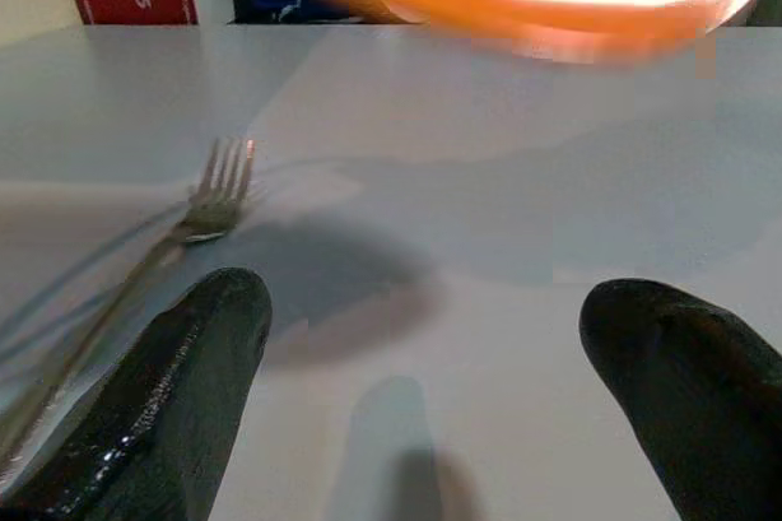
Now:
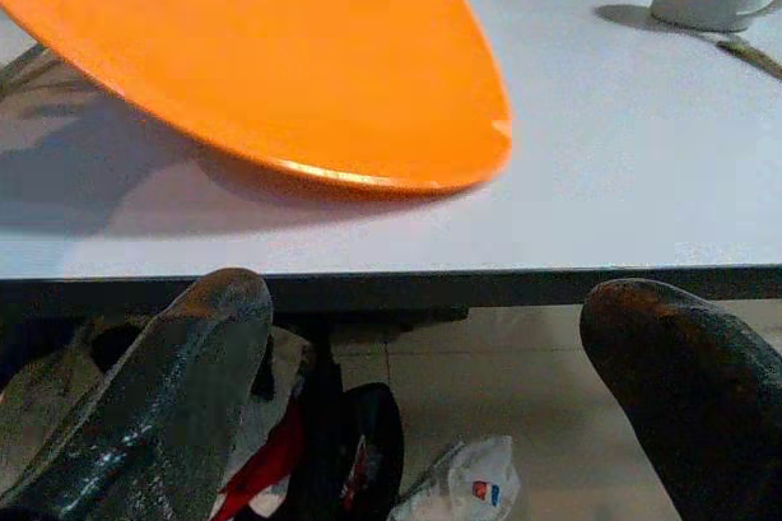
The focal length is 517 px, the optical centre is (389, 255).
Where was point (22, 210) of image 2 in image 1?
out of view
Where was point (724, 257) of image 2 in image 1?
out of view
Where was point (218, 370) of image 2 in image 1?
on the gripper
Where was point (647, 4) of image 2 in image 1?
out of view
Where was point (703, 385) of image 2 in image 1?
on the gripper
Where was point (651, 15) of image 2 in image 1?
out of view
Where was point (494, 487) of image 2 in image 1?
out of view
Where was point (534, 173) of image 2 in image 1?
out of view
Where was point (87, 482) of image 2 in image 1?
on the gripper
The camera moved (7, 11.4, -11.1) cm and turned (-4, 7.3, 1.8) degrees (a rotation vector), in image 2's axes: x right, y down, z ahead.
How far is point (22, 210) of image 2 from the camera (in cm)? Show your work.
Match in image 1: out of view, so can't triangulate
Depth ≈ 17.3 cm
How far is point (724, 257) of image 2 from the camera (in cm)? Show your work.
Match in image 1: out of view, so can't triangulate
Depth ≈ 16.9 cm
